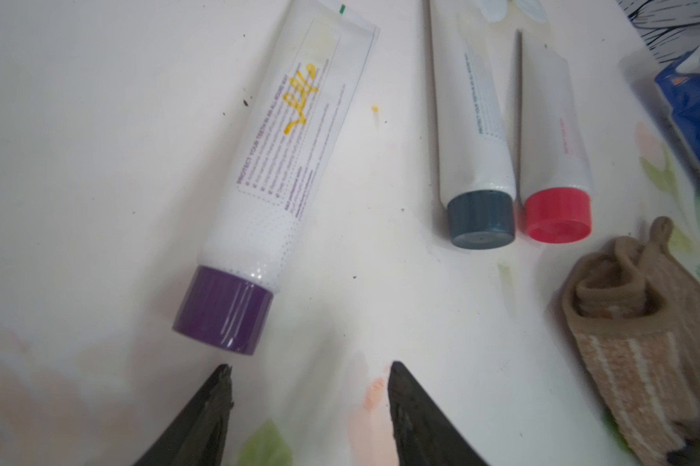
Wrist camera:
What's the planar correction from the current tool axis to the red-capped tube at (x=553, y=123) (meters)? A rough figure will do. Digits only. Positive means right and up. (0.15, 0.07)
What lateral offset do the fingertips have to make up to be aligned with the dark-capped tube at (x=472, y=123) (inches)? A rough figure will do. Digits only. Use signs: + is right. 3
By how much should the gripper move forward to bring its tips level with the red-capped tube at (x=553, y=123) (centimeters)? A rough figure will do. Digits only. 11
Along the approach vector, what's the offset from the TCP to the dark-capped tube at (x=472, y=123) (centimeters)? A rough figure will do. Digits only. 8
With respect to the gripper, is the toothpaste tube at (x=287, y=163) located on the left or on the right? left
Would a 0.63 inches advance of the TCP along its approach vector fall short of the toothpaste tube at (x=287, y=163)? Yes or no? yes
